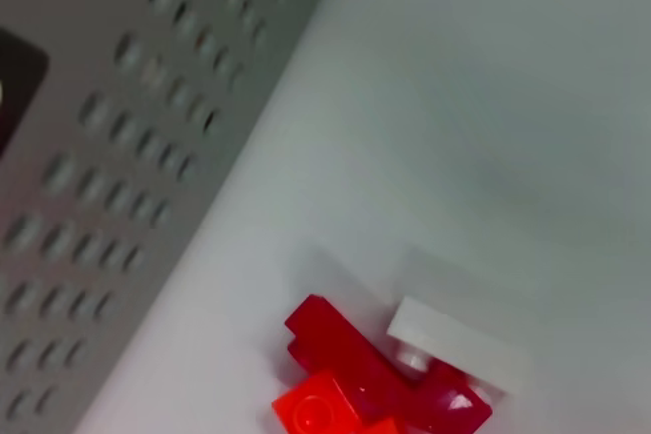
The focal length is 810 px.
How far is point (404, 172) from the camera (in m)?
0.20
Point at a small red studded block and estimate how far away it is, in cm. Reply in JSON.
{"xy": [314, 413], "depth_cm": 17.9}
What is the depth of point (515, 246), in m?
0.19
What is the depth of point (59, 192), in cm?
12.1
